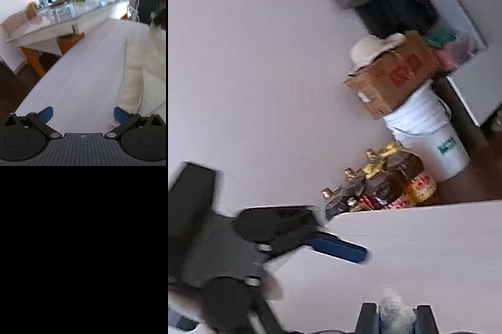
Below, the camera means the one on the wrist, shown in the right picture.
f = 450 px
What's the actual width across the cardboard box seen at [391, 81]? Tell me briefly.
For the cardboard box seen at [391, 81], the width is 0.24 meters.
how far away is the white bucket seen at [429, 132] from the camera in this shot
Tell me briefly.
The range from the camera to the white bucket seen at [429, 132] is 2.22 meters.
How far into the scene is the cardboard box seen at [391, 81], counting from the camera? Tell me briefly.
The distance from the camera to the cardboard box seen at [391, 81] is 2.09 meters.
